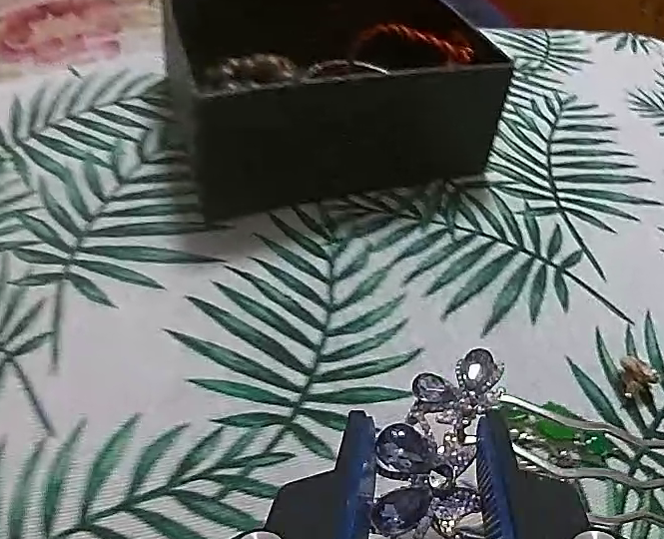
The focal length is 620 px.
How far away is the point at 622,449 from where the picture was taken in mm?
174

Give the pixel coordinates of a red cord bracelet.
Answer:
(414, 45)

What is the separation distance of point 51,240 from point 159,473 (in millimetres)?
111

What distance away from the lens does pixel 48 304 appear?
0.20 m

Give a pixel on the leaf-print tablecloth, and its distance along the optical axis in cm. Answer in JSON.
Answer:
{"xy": [30, 377], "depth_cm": 18.3}

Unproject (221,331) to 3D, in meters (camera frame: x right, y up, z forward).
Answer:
(-0.037, -0.020, 0.201)

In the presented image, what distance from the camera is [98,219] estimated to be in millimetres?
236

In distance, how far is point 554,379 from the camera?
19.4cm

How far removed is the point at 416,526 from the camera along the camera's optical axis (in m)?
0.11

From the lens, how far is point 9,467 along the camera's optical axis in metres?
0.16

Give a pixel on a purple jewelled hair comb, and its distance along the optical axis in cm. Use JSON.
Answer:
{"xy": [436, 497], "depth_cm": 11.4}

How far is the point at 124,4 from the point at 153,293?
1.09 m

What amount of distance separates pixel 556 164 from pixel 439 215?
3.10 inches

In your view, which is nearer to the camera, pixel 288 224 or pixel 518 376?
pixel 518 376

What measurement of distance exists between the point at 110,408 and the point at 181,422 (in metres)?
0.02

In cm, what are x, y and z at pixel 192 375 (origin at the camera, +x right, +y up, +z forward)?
(-4.5, -3.3, 18.8)

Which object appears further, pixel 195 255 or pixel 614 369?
pixel 195 255

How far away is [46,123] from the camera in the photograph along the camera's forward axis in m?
0.28

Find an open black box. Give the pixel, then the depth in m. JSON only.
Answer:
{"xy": [334, 98], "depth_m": 0.213}

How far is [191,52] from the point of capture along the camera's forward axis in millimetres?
299

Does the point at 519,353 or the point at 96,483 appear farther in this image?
the point at 519,353
